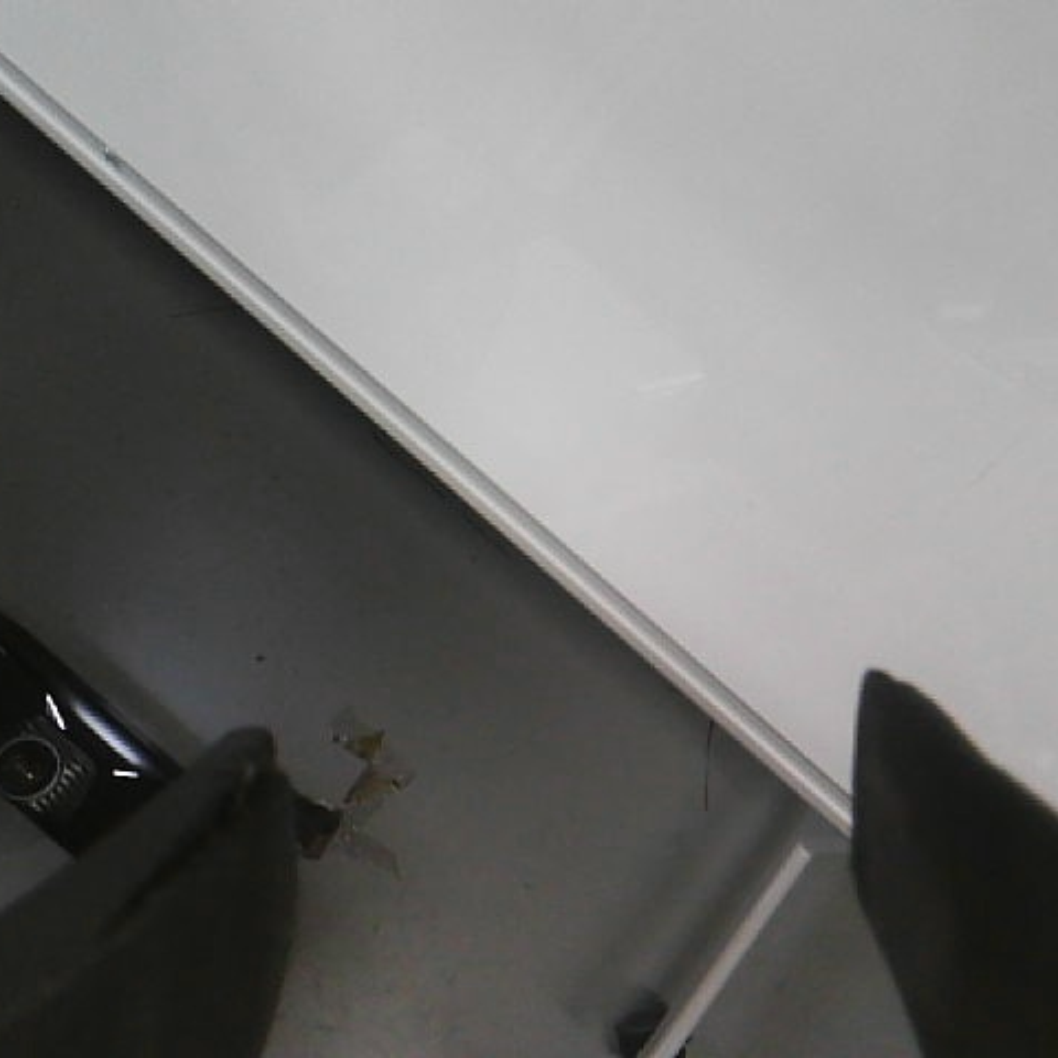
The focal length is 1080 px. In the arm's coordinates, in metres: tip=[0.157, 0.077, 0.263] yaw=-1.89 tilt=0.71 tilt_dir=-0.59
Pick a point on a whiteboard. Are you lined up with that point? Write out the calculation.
Whiteboard: at (838, 329)
Where the gripper would land if lowered vertically: (357, 859)
Gap right in the image ~ 0.131 m
Gap up in the image ~ 0.160 m
Image right, in the arm's axes = (cos(yaw), sin(yaw)) = (cos(-1.89), sin(-1.89)) = (-0.314, -0.949)
Image up, in the arm's axes = (-sin(yaw), cos(yaw)) = (0.949, -0.314)
Move = gap right * image right + gap up * image up = 0.131 * (-0.314, -0.949) + 0.160 * (0.949, -0.314) = (0.111, -0.175) m
Target = tip + move = (0.157, 0.077) + (0.111, -0.175) = (0.268, -0.098) m
Length of the move = sqrt(0.111**2 + (-0.175)**2) = 0.207 m
Lined up (within 0.02 m)? 0.207 >= 0.02, so no
